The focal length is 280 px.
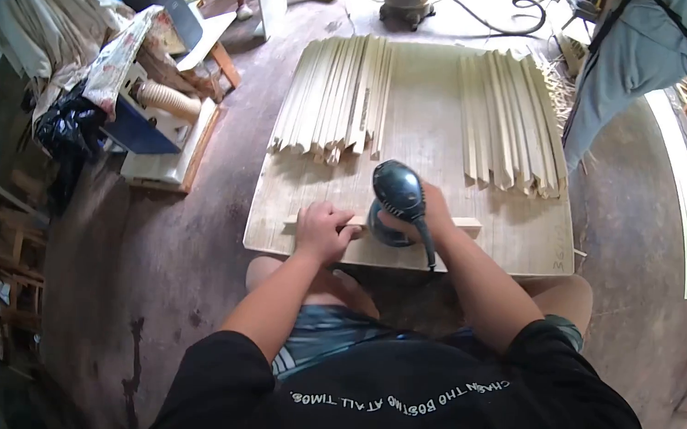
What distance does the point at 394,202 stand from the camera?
42.2cm

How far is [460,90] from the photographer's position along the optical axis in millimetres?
635

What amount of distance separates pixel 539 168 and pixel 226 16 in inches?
74.30

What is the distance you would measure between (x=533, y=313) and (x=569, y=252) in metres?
0.26

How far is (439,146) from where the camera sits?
1.971ft

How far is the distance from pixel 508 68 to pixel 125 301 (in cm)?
214.5

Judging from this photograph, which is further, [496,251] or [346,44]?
[346,44]

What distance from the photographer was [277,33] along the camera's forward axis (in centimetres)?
169.7

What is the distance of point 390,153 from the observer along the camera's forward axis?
24.54 inches

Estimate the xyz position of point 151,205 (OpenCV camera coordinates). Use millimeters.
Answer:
(-1162, -42, 1419)

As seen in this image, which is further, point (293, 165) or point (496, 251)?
point (293, 165)

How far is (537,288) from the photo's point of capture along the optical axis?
464mm

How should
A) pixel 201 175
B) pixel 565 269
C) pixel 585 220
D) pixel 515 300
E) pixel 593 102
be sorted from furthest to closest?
1. pixel 201 175
2. pixel 585 220
3. pixel 593 102
4. pixel 565 269
5. pixel 515 300

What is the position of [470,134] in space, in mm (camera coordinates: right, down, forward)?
(292, -186, 590)

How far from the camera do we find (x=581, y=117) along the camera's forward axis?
2.206 feet

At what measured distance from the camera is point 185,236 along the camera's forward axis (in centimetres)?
129.8

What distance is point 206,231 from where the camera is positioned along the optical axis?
1287mm

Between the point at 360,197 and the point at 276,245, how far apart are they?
0.21 meters

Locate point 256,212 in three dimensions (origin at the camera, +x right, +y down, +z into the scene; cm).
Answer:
(-20.3, -0.4, 64.3)

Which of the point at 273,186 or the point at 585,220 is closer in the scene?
the point at 273,186

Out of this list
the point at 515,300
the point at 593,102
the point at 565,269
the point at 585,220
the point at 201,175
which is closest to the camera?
the point at 515,300

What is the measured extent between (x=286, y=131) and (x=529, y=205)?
1.896 ft

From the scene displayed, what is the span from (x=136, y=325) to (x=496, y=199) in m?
1.81
